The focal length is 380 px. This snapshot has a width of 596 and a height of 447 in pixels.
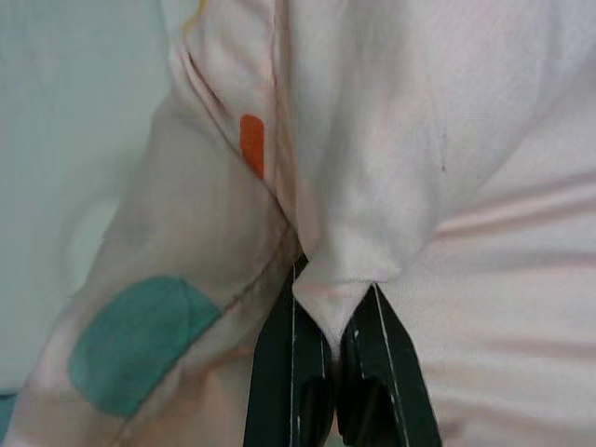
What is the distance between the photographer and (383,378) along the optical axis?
71 millimetres

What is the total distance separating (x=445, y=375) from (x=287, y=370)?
0.045 metres

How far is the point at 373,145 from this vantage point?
2.38 inches

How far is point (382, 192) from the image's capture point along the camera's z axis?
63mm

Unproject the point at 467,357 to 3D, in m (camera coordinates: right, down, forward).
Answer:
(0.046, 0.037, 0.104)

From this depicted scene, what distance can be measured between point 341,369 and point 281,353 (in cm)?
1.2

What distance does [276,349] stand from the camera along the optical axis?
70mm

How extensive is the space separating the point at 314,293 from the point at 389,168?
0.027 metres

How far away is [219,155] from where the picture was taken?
11.0 cm

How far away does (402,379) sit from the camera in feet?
0.231

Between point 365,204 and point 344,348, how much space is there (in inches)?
1.20

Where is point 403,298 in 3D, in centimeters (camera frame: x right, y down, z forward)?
(2.4, 1.8, 8.9)

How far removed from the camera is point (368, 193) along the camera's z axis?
61 mm

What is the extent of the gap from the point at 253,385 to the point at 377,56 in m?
0.060

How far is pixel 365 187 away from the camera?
6.1cm

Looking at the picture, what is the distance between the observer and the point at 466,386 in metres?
0.096

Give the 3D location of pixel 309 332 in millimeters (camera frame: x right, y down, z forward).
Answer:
(2, 21, 73)
